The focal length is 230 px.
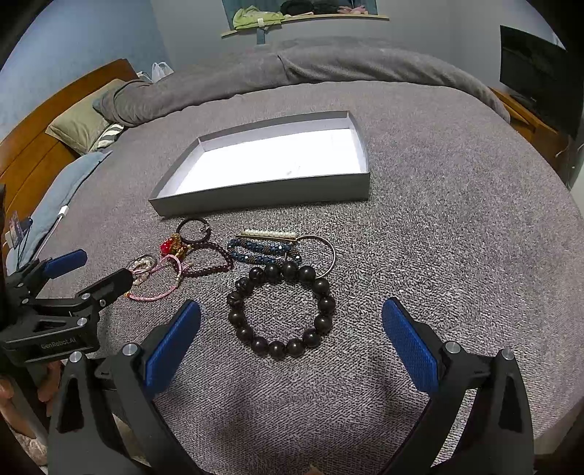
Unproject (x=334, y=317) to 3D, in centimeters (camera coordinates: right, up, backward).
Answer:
(3.6, -6.3, -17.1)

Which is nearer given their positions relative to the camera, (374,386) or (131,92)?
(374,386)

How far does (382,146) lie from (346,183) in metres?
0.14

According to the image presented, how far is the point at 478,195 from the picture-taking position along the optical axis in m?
0.20

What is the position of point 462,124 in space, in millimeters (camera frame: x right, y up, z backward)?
(360, 239, -317)

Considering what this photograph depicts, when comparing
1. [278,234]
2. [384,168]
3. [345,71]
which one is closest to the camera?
[278,234]

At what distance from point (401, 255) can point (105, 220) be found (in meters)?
0.52

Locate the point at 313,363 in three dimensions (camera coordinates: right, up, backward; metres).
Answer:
(0.019, -0.095, -0.154)

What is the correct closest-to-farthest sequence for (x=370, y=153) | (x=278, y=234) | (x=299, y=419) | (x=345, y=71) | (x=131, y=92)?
1. (x=299, y=419)
2. (x=278, y=234)
3. (x=370, y=153)
4. (x=345, y=71)
5. (x=131, y=92)

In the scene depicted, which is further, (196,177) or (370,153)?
(196,177)

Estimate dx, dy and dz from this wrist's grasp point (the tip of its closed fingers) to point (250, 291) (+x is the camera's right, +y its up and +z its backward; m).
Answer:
(-0.034, -0.008, -0.059)

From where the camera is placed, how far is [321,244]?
0.21 meters

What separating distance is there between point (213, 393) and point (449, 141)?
0.46 metres

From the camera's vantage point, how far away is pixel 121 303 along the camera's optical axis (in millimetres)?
208

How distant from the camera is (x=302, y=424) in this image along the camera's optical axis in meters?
0.13

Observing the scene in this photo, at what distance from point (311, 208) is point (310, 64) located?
0.64m

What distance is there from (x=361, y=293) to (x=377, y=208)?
0.320 feet

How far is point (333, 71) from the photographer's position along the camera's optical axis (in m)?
0.57

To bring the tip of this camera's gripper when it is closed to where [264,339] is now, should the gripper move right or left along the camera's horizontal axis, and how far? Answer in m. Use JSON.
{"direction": "left", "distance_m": 0.021}

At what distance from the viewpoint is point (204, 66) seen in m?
0.94

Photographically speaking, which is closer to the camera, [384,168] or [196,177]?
[384,168]

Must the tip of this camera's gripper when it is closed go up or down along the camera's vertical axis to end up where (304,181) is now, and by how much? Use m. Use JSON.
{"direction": "up", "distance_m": 0.096}

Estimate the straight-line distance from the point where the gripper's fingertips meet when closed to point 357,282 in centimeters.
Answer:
7.6

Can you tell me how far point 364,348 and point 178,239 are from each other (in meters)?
0.22

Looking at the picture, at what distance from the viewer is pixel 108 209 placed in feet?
1.25

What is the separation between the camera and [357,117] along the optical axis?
1.249ft

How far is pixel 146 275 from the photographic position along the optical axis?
0.750 ft
